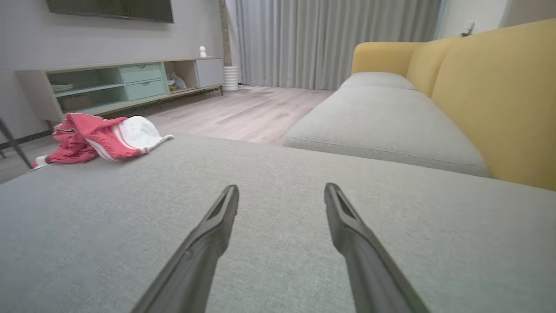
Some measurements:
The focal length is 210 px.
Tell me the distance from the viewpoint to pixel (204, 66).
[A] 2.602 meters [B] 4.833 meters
A
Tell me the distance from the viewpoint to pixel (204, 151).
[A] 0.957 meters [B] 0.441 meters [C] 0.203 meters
B
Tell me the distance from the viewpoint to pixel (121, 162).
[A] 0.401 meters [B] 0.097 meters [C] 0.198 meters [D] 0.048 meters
A
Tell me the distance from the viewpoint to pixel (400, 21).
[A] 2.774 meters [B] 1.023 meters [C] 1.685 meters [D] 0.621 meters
A
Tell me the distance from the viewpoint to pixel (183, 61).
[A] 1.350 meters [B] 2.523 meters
B
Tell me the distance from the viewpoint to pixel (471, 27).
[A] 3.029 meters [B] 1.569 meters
B
